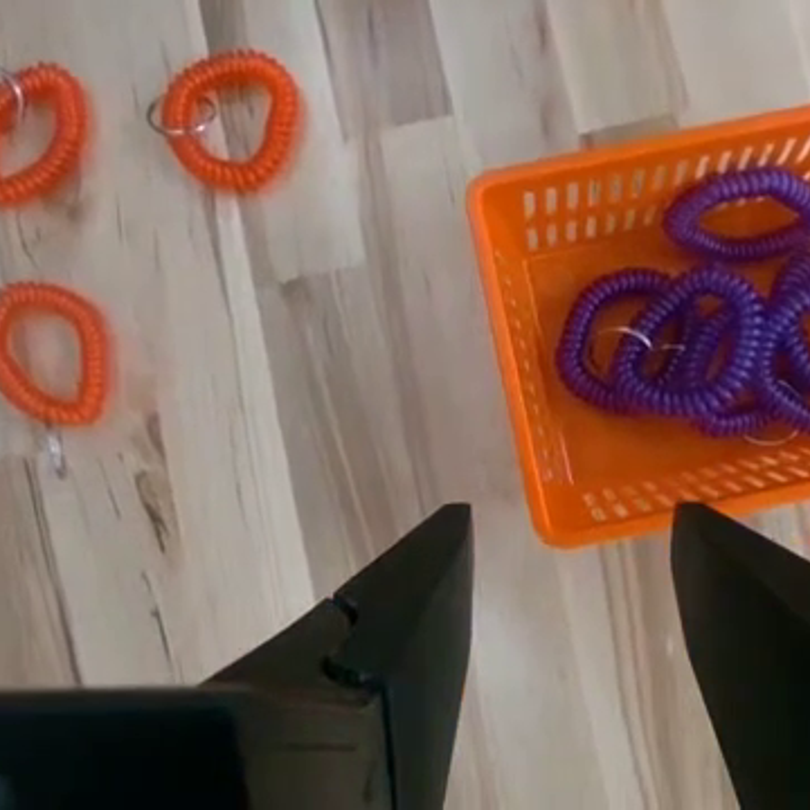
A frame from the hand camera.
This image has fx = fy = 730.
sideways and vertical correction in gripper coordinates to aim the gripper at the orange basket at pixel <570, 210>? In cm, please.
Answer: right: 0.8 cm and up: 3.1 cm
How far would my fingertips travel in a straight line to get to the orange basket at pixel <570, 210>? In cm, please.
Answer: approximately 15.9 cm
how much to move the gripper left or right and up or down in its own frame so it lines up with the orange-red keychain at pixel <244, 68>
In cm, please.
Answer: left: 11.4 cm and up: 7.9 cm
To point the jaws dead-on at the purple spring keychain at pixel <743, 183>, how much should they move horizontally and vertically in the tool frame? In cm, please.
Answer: right: 6.2 cm and up: 4.1 cm
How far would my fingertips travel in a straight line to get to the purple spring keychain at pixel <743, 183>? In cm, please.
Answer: approximately 16.3 cm
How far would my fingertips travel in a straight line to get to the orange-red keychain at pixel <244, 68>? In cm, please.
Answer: approximately 24.9 cm
